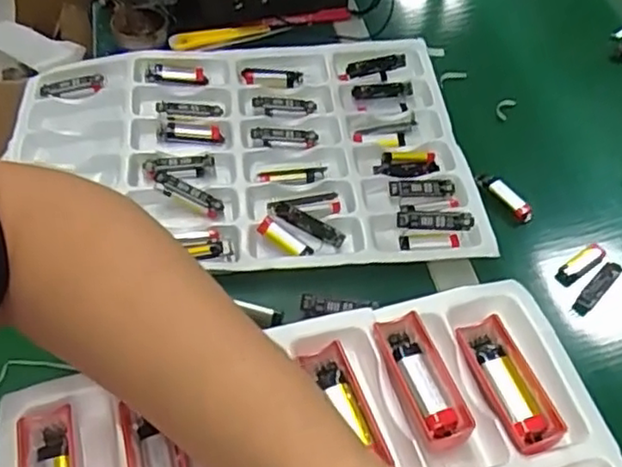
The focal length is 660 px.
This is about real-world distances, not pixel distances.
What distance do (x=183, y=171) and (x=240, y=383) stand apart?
0.435m

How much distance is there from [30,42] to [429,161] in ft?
4.079

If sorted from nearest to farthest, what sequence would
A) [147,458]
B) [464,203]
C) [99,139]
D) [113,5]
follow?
1. [147,458]
2. [464,203]
3. [99,139]
4. [113,5]

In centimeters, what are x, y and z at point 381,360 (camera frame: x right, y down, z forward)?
(4.2, 7.5, 38.5)

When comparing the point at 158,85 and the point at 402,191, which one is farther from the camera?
the point at 158,85

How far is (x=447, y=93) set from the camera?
0.808m

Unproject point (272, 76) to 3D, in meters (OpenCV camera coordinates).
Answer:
(-0.044, -0.181, 0.763)

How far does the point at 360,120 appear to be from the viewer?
732 millimetres

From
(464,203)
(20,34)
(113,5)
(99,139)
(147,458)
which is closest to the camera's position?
(147,458)

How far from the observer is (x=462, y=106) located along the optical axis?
0.793m

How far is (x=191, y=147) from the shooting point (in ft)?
2.252

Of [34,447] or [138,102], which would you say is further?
[138,102]

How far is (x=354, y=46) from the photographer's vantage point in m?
0.776

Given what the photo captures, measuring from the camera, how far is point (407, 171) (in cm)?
67.0

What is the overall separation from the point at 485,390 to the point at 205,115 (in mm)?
463

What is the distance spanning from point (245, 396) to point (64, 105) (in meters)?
0.584

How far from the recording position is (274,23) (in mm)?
858

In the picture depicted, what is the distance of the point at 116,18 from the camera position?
0.837m

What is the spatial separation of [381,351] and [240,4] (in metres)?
0.572

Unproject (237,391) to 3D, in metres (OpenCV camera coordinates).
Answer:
(-0.028, 0.060, 0.251)

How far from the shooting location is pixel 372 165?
26.71 inches

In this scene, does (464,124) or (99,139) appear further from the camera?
(464,124)

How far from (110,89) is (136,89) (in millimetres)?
30
